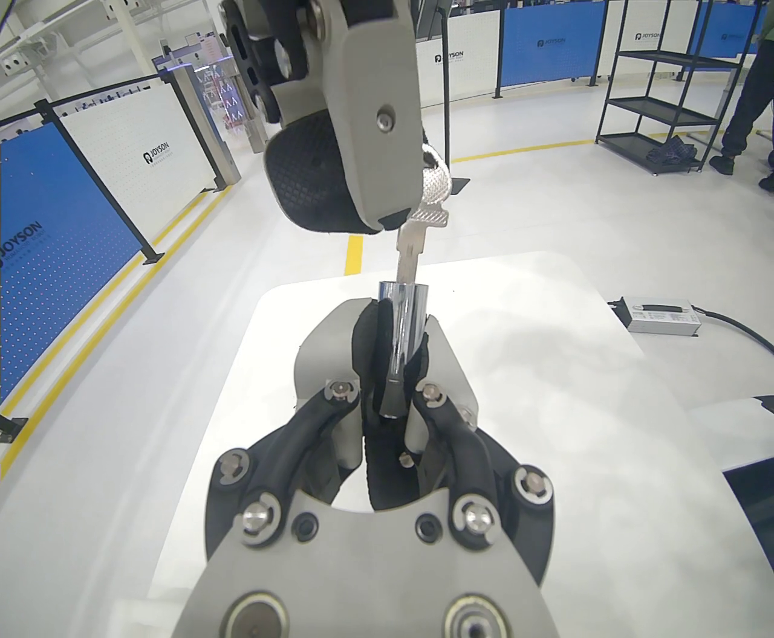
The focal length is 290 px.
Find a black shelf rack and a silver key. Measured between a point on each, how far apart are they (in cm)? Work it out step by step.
Black shelf rack: at (632, 145), depth ≈ 227.6 cm
Silver key: at (436, 180), depth ≈ 10.1 cm
Difference in the image plane ≈ 265.4 cm
Depth difference = 227.6 − 10.1 = 217.5 cm
Total distance = √(difference in the image plane² + depth difference²) = √(265.4² + 217.5²) = 343.1 cm
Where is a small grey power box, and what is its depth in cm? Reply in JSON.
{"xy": [638, 313], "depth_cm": 103.8}
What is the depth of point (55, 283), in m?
1.61
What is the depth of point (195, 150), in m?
2.98
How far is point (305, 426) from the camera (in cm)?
7.1
